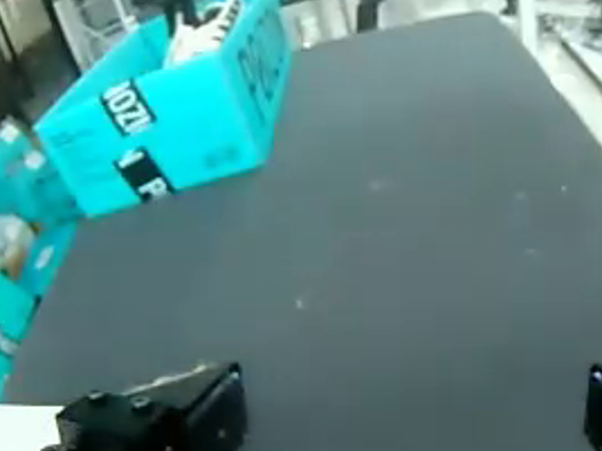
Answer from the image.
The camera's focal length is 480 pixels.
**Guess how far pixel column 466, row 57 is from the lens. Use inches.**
Close to 25.5 inches.

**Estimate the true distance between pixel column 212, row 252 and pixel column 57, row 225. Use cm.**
They're about 176.3 centimetres apart.

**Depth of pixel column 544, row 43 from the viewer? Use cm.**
It's 215.0 centimetres away.

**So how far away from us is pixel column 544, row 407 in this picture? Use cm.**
Estimated at 25.5 centimetres.

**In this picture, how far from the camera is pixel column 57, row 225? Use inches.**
That's 76.1 inches.

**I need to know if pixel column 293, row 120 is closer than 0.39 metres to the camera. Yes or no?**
No

